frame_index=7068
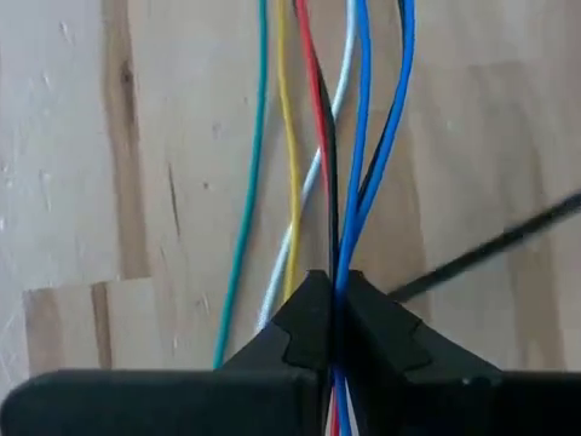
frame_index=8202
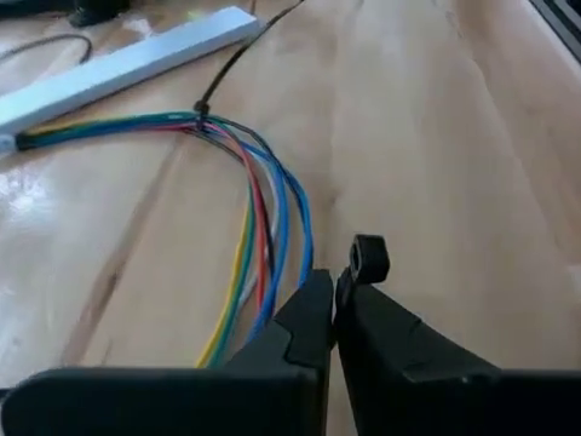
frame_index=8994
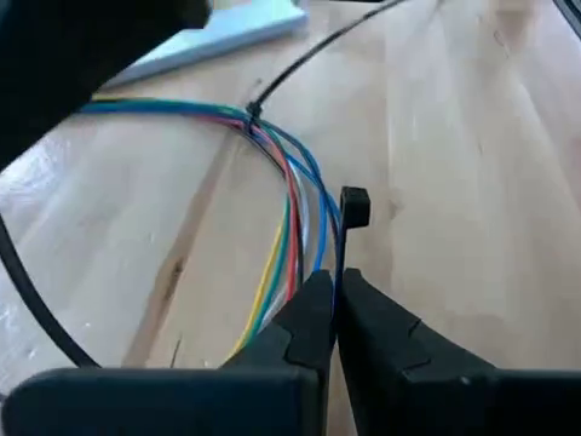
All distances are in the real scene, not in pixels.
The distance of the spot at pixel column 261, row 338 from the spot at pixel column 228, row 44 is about 0.287m.
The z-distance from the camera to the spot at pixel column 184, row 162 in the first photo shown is 0.130m.
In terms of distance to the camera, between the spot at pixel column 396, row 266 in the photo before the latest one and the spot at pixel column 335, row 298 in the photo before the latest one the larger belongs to the spot at pixel column 396, row 266 in the photo before the latest one.
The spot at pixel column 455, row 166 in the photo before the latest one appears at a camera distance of 0.184m.
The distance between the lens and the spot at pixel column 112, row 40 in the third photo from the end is 0.131m.
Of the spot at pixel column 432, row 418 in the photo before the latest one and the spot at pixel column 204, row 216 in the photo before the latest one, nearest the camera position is the spot at pixel column 432, row 418 in the photo before the latest one.
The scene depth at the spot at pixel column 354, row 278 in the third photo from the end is 0.099m.
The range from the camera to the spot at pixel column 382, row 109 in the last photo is 0.246m.
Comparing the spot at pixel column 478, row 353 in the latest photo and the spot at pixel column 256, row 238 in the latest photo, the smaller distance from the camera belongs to the spot at pixel column 478, row 353 in the latest photo.
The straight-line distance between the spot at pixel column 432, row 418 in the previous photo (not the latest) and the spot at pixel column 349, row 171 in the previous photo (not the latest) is 0.155m.
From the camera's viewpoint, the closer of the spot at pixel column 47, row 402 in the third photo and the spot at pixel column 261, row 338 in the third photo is the spot at pixel column 47, row 402 in the third photo.
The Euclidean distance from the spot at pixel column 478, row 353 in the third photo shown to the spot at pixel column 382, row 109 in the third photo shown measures 0.158m.
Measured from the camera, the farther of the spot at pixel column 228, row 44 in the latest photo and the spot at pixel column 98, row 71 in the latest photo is the spot at pixel column 228, row 44 in the latest photo.
